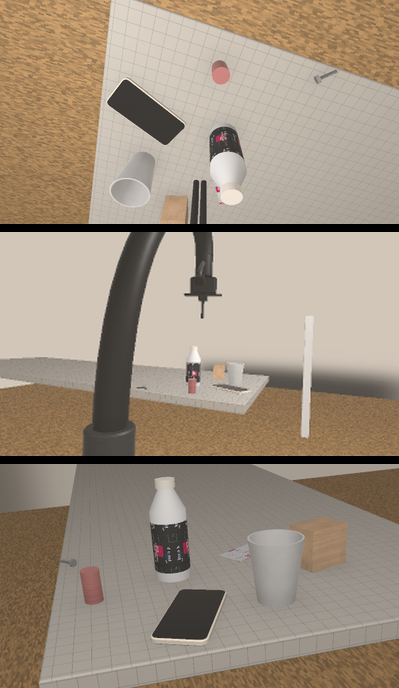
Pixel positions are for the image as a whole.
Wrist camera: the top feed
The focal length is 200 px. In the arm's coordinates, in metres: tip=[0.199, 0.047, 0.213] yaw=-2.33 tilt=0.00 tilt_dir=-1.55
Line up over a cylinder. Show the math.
Cylinder: at (220, 72)
Where the gripper would land: (204, 76)
Gap right in the image ≈ 0.025 m
Gap up in the image ≈ 0.021 m
Image right, in the arm's axes = (cos(yaw), sin(yaw)) = (cos(-2.33), sin(-2.33)) = (-0.688, -0.725)
Image up, in the arm's axes = (-sin(yaw), cos(yaw)) = (0.725, -0.688)
Move = gap right * image right + gap up * image up = 0.025 * (-0.688, -0.725) + 0.021 * (0.725, -0.688) = (-0.002, -0.033) m
Goal = tip + move = (0.199, 0.047) + (-0.002, -0.033) = (0.197, 0.014) m
Length of the move = sqrt((-0.002)^2 + (-0.033)^2) = 0.033 m
Lined up before moving (within 0.02 m)? 0.033 >= 0.02, so no
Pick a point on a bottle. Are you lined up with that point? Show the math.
Bottle: at (227, 162)
Where the gripper would land: (204, 76)
Gap right in the image ≈ 0.038 m
Gap up in the image ≈ -0.097 m
Image right, in the arm's axes = (cos(yaw), sin(yaw)) = (cos(-2.33), sin(-2.33)) = (-0.688, -0.725)
Image up, in the arm's axes = (-sin(yaw), cos(yaw)) = (0.725, -0.688)
Move = gap right * image right + gap up * image up = 0.038 * (-0.688, -0.725) + (-0.097) * (0.725, -0.688) = (-0.096, 0.039) m
Goal = tip + move = (0.199, 0.047) + (-0.096, 0.039) = (0.103, 0.086) m
Length of the move = sqrt((-0.096)^2 + 0.039^2) = 0.104 m
Lined up (within 0.02 m)? 0.104 >= 0.02, so no
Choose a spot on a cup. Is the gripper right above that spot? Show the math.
Cup: at (133, 188)
Where the gripper would land: (204, 76)
Gap right in the image ≈ -0.140 m
Gap up in the image ≈ -0.226 m
Image right, in the arm's axes = (cos(yaw), sin(yaw)) = (cos(-2.33), sin(-2.33)) = (-0.688, -0.725)
Image up, in the arm's axes = (-sin(yaw), cos(yaw)) = (0.725, -0.688)
Move = gap right * image right + gap up * image up = -0.140 * (-0.688, -0.725) + (-0.226) * (0.725, -0.688) = (-0.068, 0.257) m
Goal = tip + move = (0.199, 0.047) + (-0.068, 0.257) = (0.131, 0.304) m
Length of the move = sqrt((-0.068)^2 + 0.257^2) = 0.266 m
Lined up (within 0.02 m)? 0.266 >= 0.02, so no
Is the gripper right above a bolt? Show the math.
Bolt: at (320, 78)
Where the gripper would land: (204, 76)
Gap right in the image ≈ 0.197 m
Gap up in the image ≈ 0.005 m
Image right, in the arm's axes = (cos(yaw), sin(yaw)) = (cos(-2.33), sin(-2.33)) = (-0.688, -0.725)
Image up, in the arm's axes = (-sin(yaw), cos(yaw)) = (0.725, -0.688)
Move = gap right * image right + gap up * image up = 0.197 * (-0.688, -0.725) + 0.005 * (0.725, -0.688) = (-0.132, -0.146) m
Goal = tip + move = (0.199, 0.047) + (-0.132, -0.146) = (0.067, -0.099) m
Length of the move = sqrt((-0.132)^2 + (-0.146)^2) = 0.197 m
Lined up (within 0.02 m)? 0.197 >= 0.02, so no
